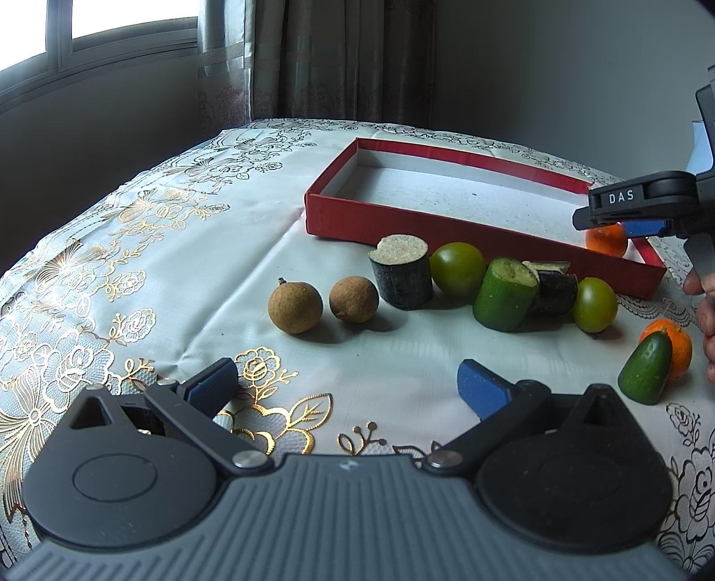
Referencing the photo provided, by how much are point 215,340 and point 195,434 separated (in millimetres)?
105

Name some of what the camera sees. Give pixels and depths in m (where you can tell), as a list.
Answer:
- red box (402, 219): 0.220 m
- floral tablecloth (134, 268): 0.216 m
- small green cucumber (646, 368)

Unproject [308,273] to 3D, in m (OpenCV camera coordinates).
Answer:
(-0.026, -0.007, 0.218)

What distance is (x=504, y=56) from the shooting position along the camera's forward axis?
2.991 ft

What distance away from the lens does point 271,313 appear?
0.164m

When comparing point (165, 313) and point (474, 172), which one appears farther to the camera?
point (474, 172)

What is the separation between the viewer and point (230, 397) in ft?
0.429

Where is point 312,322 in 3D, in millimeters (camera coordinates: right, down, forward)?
(-18, 20, 168)

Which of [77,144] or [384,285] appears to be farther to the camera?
[77,144]

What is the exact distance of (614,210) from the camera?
15.4 centimetres

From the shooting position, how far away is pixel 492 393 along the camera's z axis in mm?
106

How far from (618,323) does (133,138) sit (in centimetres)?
90.6

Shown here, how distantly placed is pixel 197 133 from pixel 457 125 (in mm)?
968

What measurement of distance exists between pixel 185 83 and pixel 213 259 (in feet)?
2.326

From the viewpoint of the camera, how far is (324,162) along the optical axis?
39.6cm

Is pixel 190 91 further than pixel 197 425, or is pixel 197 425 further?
pixel 190 91

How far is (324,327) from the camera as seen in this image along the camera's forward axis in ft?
0.587

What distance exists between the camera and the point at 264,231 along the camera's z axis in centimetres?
26.1
